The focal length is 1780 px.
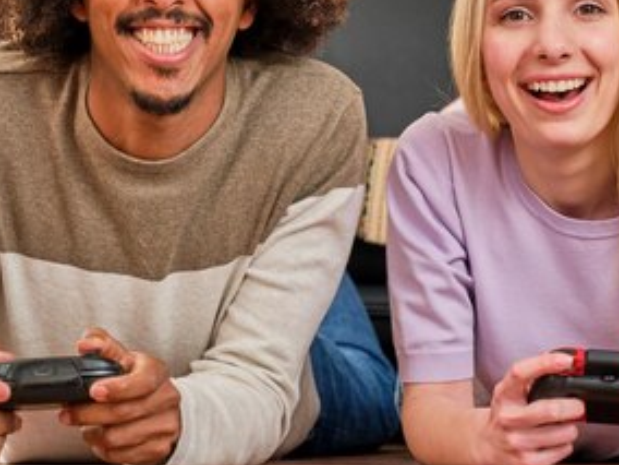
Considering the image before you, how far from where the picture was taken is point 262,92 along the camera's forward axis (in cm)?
189

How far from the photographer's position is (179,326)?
1820 millimetres

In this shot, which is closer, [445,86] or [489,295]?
[489,295]

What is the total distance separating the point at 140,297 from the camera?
71.3 inches

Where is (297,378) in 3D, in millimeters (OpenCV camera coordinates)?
(-12, 151, 1840)

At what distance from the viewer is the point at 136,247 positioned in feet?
5.91

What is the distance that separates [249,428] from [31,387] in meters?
0.30

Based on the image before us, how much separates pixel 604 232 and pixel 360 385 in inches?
18.7

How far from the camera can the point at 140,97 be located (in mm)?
1765

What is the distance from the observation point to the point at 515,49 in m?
1.78

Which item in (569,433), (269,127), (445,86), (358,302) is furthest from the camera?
(445,86)

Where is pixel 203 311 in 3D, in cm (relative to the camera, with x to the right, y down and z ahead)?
(-11, 8, 182)

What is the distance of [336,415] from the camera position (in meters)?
2.14

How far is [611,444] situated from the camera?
1870 mm

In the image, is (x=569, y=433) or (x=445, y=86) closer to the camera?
(x=569, y=433)

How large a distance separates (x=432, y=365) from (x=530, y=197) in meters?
0.21

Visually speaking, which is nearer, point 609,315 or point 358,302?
point 609,315

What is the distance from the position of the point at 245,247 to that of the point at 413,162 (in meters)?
0.20

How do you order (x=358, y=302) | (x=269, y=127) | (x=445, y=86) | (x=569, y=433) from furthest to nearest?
1. (x=445, y=86)
2. (x=358, y=302)
3. (x=269, y=127)
4. (x=569, y=433)

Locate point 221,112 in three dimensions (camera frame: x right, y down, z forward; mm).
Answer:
(-92, -125, 1859)

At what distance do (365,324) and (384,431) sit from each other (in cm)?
16

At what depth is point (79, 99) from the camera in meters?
1.84

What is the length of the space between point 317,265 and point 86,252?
235 mm
